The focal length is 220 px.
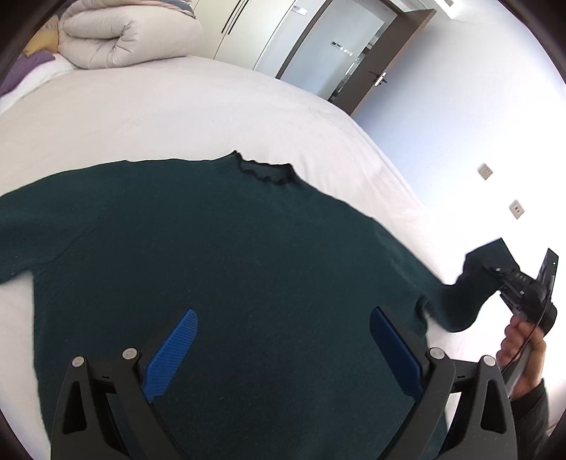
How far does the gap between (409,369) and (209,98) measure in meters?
0.597

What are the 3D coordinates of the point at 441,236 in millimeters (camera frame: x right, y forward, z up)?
(516, 573, 31)

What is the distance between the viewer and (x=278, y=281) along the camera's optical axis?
0.694 feet

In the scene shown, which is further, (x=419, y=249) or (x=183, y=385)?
(x=419, y=249)

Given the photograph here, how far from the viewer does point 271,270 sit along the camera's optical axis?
8.49 inches

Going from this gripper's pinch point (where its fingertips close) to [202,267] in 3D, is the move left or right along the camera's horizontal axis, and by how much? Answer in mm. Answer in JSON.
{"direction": "left", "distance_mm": 71}

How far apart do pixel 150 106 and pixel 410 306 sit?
0.593 meters

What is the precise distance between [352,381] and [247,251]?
6.63 inches

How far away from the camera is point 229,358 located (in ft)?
0.482

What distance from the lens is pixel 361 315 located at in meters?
0.233

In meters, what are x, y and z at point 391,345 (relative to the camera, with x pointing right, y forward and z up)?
(0.051, 0.087, -0.048)

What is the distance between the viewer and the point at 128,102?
0.289 metres

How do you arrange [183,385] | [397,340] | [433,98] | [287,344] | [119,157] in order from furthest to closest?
[433,98] → [119,157] → [287,344] → [183,385] → [397,340]

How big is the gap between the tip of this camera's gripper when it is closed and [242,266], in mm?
83

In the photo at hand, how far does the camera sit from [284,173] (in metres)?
0.331

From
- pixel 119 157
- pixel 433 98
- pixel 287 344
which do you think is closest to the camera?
pixel 287 344

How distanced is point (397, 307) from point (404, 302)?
0.075ft

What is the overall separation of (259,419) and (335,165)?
1.617 feet

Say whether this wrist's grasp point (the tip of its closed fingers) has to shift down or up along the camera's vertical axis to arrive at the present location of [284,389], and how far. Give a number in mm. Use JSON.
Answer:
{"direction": "down", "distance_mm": 81}

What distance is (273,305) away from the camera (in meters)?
0.193

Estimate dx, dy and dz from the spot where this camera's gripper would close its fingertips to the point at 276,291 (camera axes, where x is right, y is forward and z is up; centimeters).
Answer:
(-0.6, 7.3, -0.9)

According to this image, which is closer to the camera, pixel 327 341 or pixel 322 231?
pixel 327 341

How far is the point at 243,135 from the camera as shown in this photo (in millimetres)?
370

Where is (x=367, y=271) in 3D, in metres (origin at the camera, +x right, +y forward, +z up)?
(0.117, 0.284, -0.036)

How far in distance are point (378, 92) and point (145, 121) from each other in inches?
84.46

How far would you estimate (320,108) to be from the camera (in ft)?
2.809
